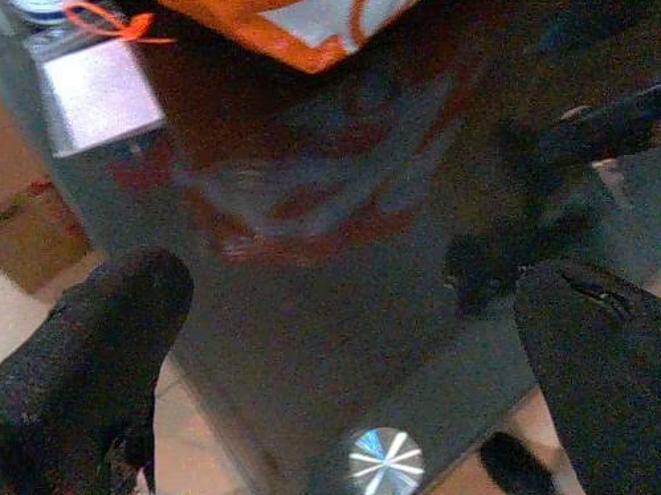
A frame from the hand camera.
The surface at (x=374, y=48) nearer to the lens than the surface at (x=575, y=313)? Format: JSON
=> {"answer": false}
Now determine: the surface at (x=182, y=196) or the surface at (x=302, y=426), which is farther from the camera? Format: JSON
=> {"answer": "surface at (x=182, y=196)"}
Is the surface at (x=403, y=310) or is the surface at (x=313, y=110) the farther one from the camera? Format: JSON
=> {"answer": "surface at (x=313, y=110)"}
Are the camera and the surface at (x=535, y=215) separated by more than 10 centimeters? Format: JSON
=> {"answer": true}
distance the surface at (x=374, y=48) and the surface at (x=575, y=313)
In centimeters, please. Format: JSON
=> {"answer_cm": 26.1}
